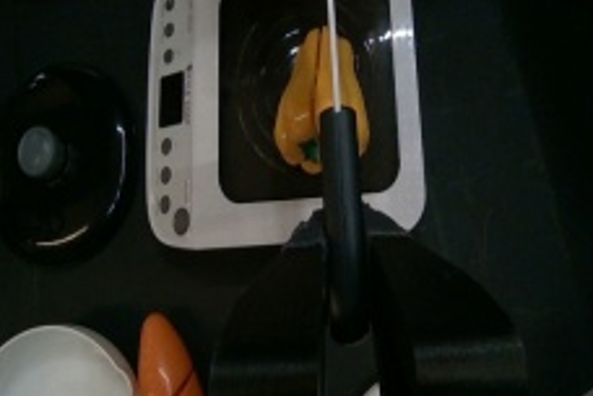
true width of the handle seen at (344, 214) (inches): 0.4
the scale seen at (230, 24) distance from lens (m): 0.267
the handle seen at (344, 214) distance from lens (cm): 11.3
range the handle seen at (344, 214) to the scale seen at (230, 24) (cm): 18.7
